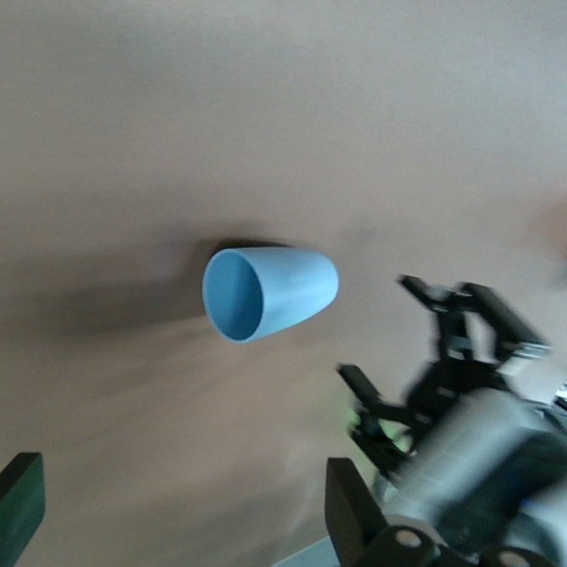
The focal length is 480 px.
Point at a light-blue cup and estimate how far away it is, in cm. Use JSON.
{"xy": [290, 294], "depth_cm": 38.6}
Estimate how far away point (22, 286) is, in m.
0.330
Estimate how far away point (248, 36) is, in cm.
32.2
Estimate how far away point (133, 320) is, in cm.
39.8
